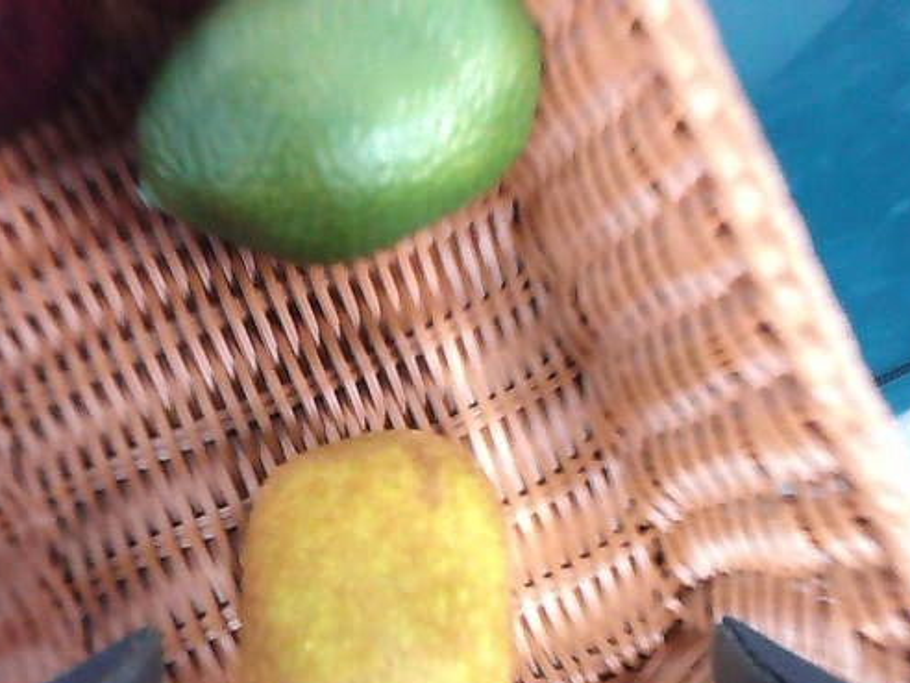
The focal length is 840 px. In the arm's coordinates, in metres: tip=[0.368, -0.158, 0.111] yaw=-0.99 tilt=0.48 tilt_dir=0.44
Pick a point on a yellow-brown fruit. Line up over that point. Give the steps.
Yellow-brown fruit: at (376, 608)
Going straight down, the gripper lands at: (435, 628)
Error right in the image ≈ -0.010 m
Error up in the image ≈ 0.004 m
Image right, in the arm's axes = (cos(yaw), sin(yaw)) = (cos(-0.99), sin(-0.99)) = (0.549, -0.836)
Image up, in the arm's axes = (-sin(yaw), cos(yaw)) = (0.836, 0.549)
Move = error right · image right + error up · image up = -0.010 · (0.549, -0.836) + 0.004 · (0.836, 0.549) = (-0.002, 0.011) m
New position = tip + move = (0.368, -0.158) + (-0.002, 0.011) = (0.366, -0.147) m
Distance to move = √((-0.002)² + 0.011²) = 0.011 m
Lined up before the move (within 0.02 m)? 0.011 < 0.02, so yes
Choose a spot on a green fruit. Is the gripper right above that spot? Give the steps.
Green fruit: at (339, 121)
Going straight down, the gripper lands at: (435, 628)
Error right in the image ≈ -0.018 m
Error up in the image ≈ 0.092 m
Image right, in the arm's axes = (cos(yaw), sin(yaw)) = (cos(-0.99), sin(-0.99)) = (0.549, -0.836)
Image up, in the arm's axes = (-sin(yaw), cos(yaw)) = (0.836, 0.549)
Move = error right · image right + error up · image up = -0.018 · (0.549, -0.836) + 0.092 · (0.836, 0.549) = (0.067, 0.066) m
New position = tip + move = (0.368, -0.158) + (0.067, 0.066) = (0.435, -0.092) m
Distance to move = √(0.067² + 0.066²) = 0.094 m
Lined up (within 0.02 m)? 0.094 ≥ 0.02, so no
